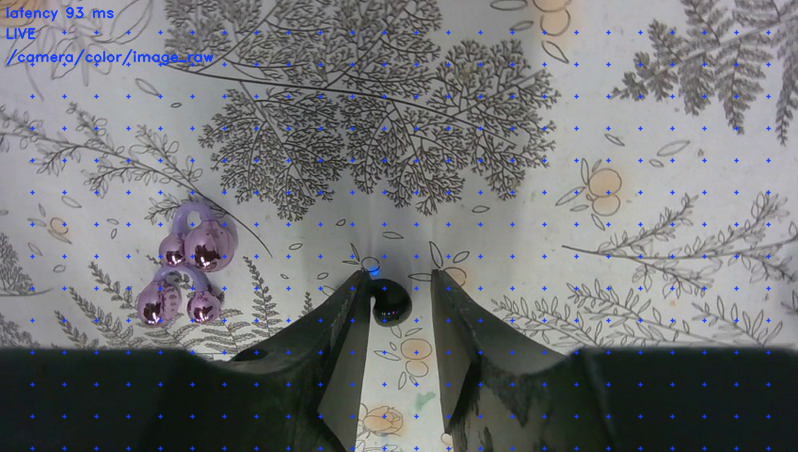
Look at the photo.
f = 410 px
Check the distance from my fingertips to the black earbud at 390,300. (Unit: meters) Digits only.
0.012
